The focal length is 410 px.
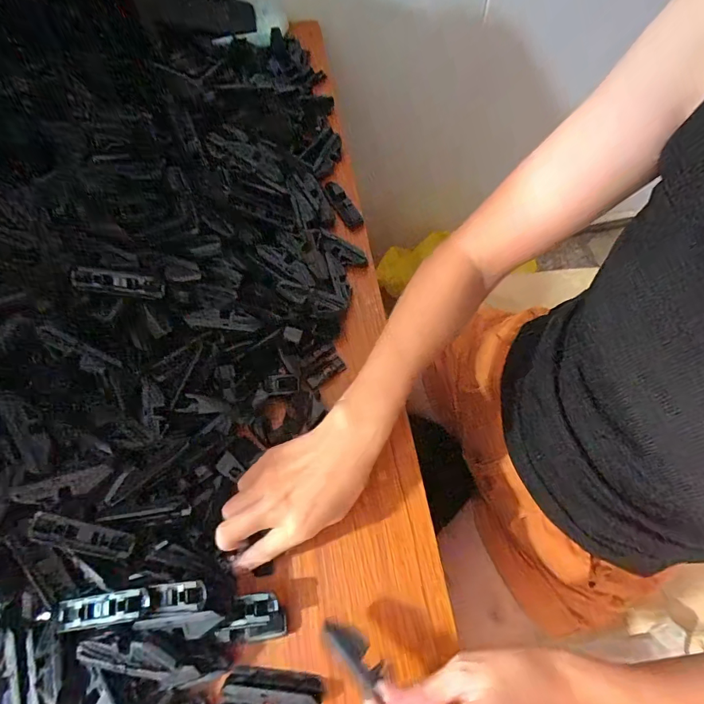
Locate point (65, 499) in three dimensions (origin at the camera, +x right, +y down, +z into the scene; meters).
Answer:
(-0.228, 0.117, 0.327)

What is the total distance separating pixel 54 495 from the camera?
32.5cm

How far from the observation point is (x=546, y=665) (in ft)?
0.833

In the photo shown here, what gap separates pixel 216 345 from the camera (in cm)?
38.7

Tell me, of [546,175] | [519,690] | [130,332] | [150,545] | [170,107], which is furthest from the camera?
[170,107]

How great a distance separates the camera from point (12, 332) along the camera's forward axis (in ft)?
1.125

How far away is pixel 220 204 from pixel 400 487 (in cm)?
32.8

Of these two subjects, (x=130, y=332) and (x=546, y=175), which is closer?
(x=546, y=175)

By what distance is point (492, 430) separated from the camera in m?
0.487

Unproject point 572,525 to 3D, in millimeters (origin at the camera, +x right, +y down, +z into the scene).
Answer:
(220, 173, 410)

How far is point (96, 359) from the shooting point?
0.361 meters

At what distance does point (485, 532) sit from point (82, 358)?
47.2 cm

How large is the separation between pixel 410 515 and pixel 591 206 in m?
0.275

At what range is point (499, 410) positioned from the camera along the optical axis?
0.490 metres

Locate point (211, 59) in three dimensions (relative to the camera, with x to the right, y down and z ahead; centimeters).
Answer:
(-20.0, -41.6, 58.5)

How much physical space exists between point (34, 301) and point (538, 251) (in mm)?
417

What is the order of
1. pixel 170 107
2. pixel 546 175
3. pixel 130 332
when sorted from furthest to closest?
pixel 170 107 > pixel 130 332 > pixel 546 175

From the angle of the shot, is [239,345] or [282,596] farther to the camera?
[239,345]

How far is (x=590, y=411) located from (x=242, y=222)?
0.372 m

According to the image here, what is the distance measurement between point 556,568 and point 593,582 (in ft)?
0.139

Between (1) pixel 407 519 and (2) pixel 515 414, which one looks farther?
(2) pixel 515 414

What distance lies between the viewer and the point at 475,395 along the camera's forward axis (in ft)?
1.682

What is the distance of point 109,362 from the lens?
36.4cm
